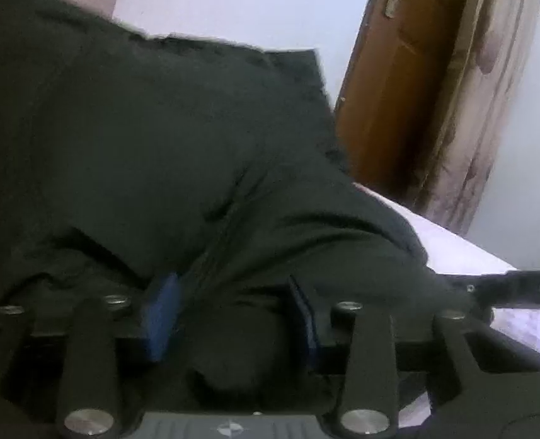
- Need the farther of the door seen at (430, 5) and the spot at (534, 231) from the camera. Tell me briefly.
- Looks like the spot at (534, 231).
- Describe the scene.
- A dark, creased piece of fabric, likely a garment, fills most of the view above a pale surface. Black gripper parts run along the bottom edge. Behind are a brown wooden door, a patterned curtain and pale walls.
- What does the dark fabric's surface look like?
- It is plain and dark, with soft folds and creases.
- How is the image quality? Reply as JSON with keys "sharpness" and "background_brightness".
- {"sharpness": "soft and slightly blurry", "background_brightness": "bright"}
